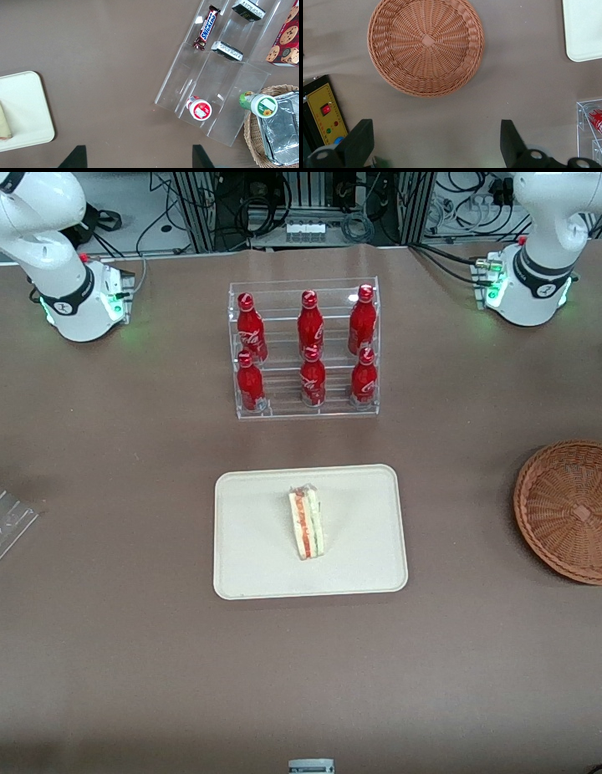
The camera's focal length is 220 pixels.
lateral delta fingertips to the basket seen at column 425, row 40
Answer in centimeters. left 6.4
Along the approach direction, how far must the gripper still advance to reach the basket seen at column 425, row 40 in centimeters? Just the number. 43.4
